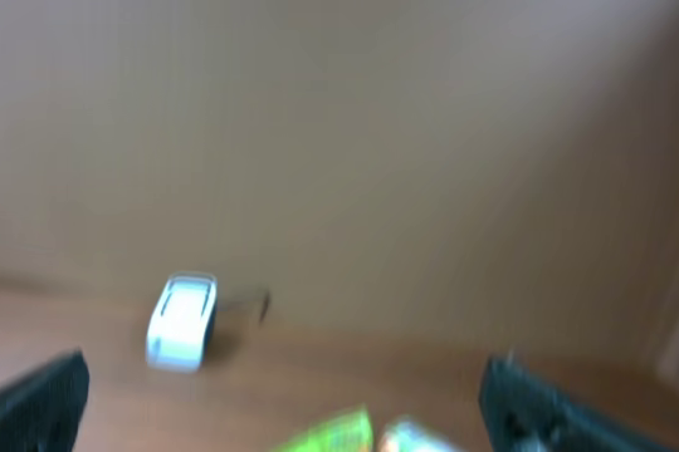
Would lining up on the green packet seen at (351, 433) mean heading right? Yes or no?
Yes.
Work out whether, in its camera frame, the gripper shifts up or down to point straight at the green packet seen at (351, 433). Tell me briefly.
Should be down.
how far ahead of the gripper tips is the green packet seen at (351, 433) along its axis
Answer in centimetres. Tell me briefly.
24.5 cm ahead.
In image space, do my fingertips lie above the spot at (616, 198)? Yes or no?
No.
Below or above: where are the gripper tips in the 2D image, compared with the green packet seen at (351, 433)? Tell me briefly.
The gripper tips appear above the green packet seen at (351, 433) in the 2D image.
